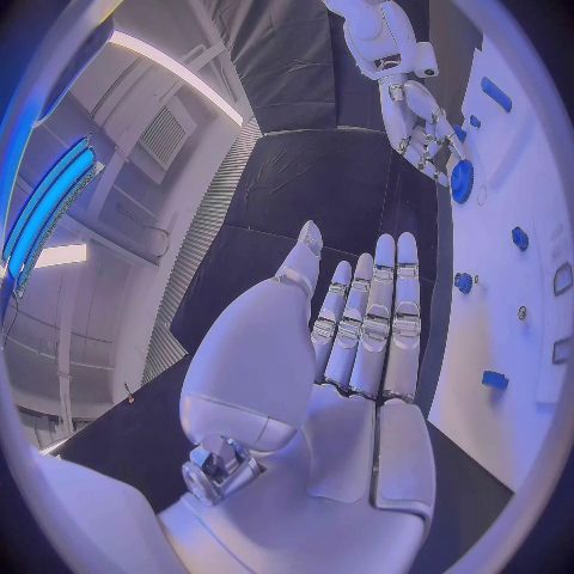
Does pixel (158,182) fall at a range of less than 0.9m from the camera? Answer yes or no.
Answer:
no
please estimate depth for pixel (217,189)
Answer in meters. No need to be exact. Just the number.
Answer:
1.3
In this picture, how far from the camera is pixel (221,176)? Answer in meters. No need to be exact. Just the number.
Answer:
1.3
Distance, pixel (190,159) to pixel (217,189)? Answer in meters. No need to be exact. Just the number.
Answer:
0.7
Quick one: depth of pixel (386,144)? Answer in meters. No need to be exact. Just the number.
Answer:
0.8
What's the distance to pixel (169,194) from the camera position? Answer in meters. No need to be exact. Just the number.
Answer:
1.4
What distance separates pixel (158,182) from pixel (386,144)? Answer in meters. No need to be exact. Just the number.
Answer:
2.2
